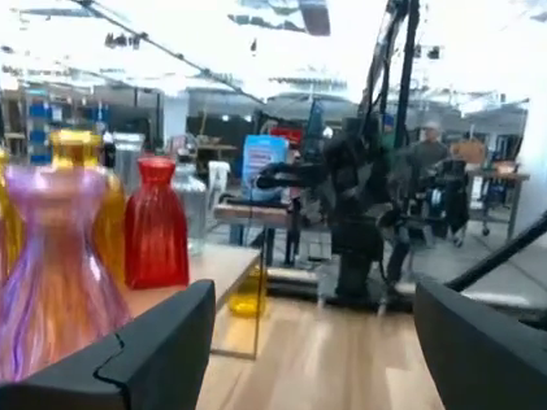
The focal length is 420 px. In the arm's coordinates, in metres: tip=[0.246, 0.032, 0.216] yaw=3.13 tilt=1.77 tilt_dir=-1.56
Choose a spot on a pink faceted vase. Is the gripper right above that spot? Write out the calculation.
Pink faceted vase: at (61, 308)
Spot straight below the gripper: below the image
Error right in the image ≈ -0.094 m
Error up in the image ≈ 0.047 m
Image right, in the arm's axes = (cos(yaw), sin(yaw)) = (cos(3.13), sin(3.13)) = (-1.000, 0.012)
Image up, in the arm's axes = (-sin(yaw), cos(yaw)) = (-0.012, -1.000)
Move = error right · image right + error up · image up = -0.094 · (-1.000, 0.012) + 0.047 · (-0.012, -1.000) = (0.093, -0.048) m
New position = tip + move = (0.246, 0.032) + (0.093, -0.048) = (0.339, -0.016) m
Length of the move = √(0.093² + (-0.048)²) = 0.105 m
Lined up (within 0.02 m)? 0.105 ≥ 0.02, so no
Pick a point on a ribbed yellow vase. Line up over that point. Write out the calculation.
Ribbed yellow vase: at (76, 144)
Spot straight below the gripper: below the image
Error right in the image ≈ -0.146 m
Error up in the image ≈ 0.164 m
Image right, in the arm's axes = (cos(yaw), sin(yaw)) = (cos(3.13), sin(3.13)) = (-1.000, 0.012)
Image up, in the arm's axes = (-sin(yaw), cos(yaw)) = (-0.012, -1.000)
Move = error right · image right + error up · image up = -0.146 · (-1.000, 0.012) + 0.164 · (-0.012, -1.000) = (0.144, -0.166) m
New position = tip + move = (0.246, 0.032) + (0.144, -0.166) = (0.390, -0.134) m
Length of the move = √(0.144² + (-0.166)²) = 0.220 m
Lined up before moving (within 0.02 m)? 0.220 ≥ 0.02, so no
